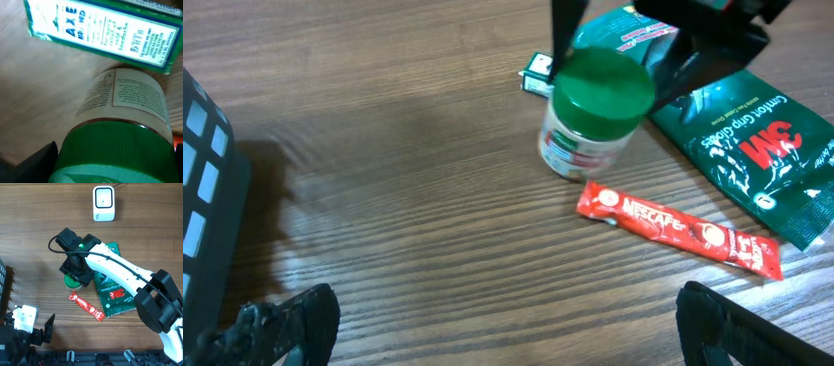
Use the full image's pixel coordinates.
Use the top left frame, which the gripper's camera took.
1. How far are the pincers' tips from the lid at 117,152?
The lid at 117,152 is 3.3 cm away.
